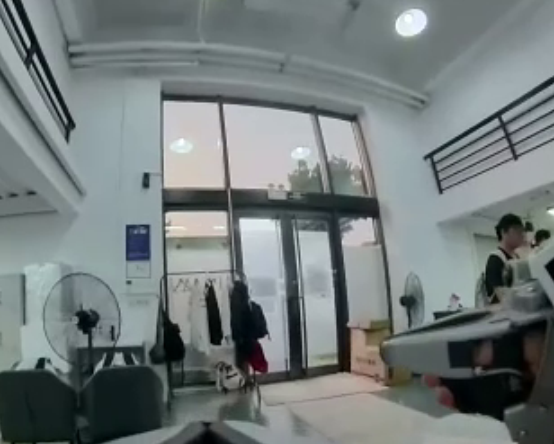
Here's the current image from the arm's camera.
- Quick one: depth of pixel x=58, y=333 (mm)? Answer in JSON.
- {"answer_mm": 2012}
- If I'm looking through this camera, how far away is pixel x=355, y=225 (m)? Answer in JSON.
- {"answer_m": 4.770}
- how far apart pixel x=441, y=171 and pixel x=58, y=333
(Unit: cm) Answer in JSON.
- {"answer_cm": 661.3}
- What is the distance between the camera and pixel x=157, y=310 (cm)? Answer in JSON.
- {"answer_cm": 283.3}
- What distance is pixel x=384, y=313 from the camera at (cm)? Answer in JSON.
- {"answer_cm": 447.8}
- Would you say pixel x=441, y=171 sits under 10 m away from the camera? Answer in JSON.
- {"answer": true}
